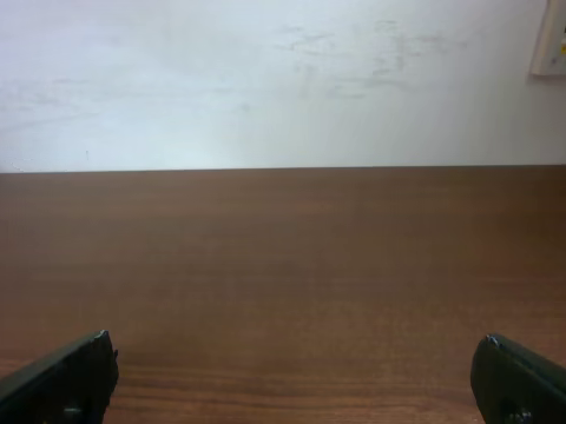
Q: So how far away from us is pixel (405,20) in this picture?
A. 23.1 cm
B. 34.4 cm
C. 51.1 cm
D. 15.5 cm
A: C
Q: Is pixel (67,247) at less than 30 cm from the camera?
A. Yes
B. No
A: B
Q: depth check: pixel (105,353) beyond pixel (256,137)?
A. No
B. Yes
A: A
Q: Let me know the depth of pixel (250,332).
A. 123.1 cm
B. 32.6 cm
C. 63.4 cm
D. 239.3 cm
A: B
